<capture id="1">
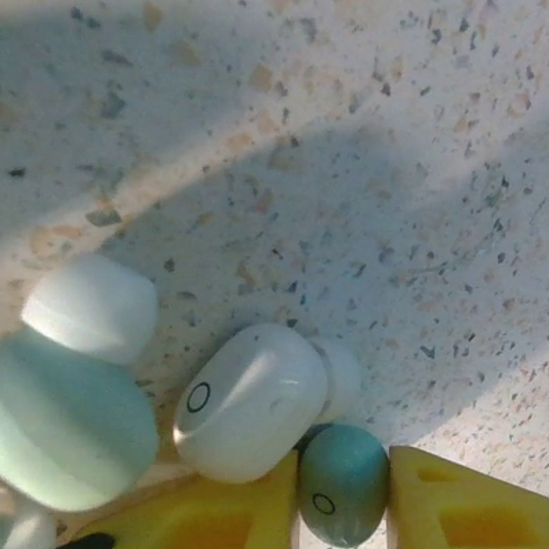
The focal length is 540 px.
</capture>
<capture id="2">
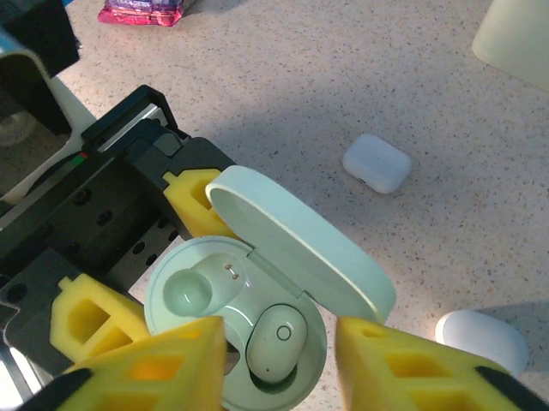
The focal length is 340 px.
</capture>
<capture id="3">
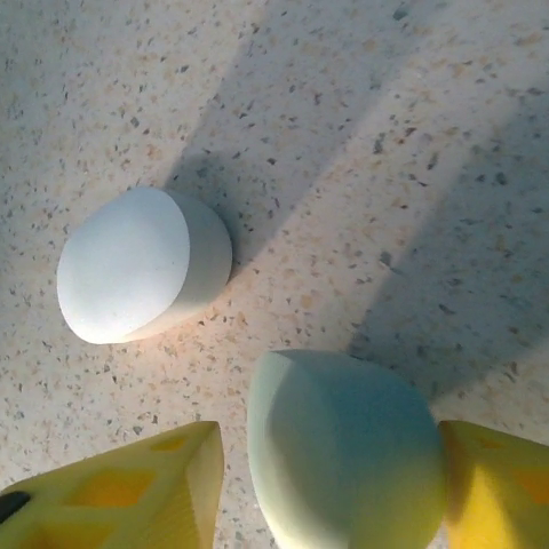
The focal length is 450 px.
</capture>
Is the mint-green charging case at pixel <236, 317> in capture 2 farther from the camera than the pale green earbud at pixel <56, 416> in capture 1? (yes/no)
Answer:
Yes
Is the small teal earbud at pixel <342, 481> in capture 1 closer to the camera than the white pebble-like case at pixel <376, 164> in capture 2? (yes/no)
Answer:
Yes
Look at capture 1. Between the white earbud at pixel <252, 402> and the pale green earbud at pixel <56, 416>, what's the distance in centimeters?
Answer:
Roughly 2.3cm
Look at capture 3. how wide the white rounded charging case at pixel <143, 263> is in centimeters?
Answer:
Roughly 4.2cm
